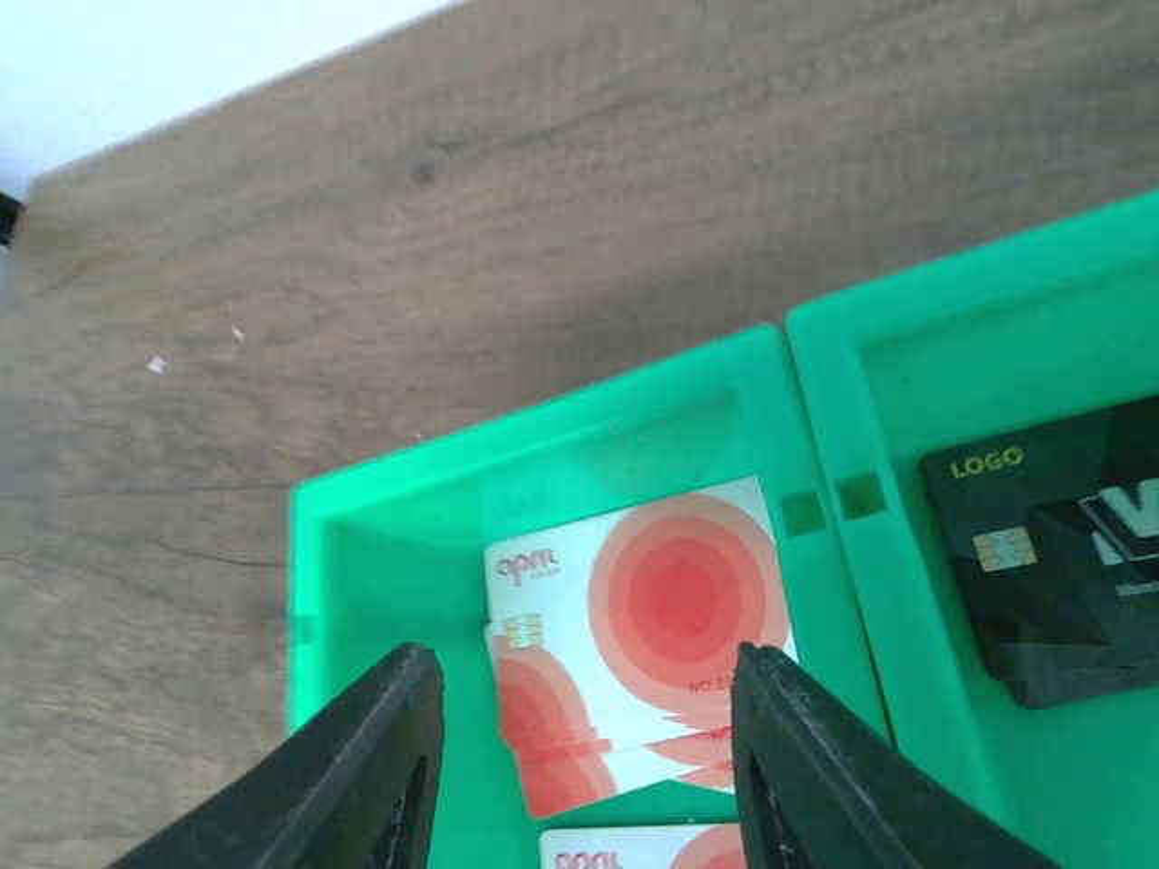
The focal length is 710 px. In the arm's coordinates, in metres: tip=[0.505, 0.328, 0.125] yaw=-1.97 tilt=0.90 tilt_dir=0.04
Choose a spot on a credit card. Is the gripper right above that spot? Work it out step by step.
Credit card: pixel (1044, 507)
Going straight down, the gripper lands at: (777, 691)
Offset right in the image: about 0.066 m
Offset up in the image: about 0.040 m
Image right, in the arm's axes = (cos(yaw), sin(yaw)) = (cos(-1.97), sin(-1.97)) = (-0.389, -0.921)
Image up, in the arm's axes = (-sin(yaw), cos(yaw)) = (0.921, -0.389)
Move = offset right * image right + offset up * image up = 0.066 * (-0.389, -0.921) + 0.040 * (0.921, -0.389) = (0.011, -0.076) m
New position = tip + move = (0.505, 0.328) + (0.011, -0.076) = (0.516, 0.252) m
Length of the move = sqrt(0.011^2 + (-0.076)^2) = 0.077 m
Lined up (within 0.02 m)? 0.077 >= 0.02, so no
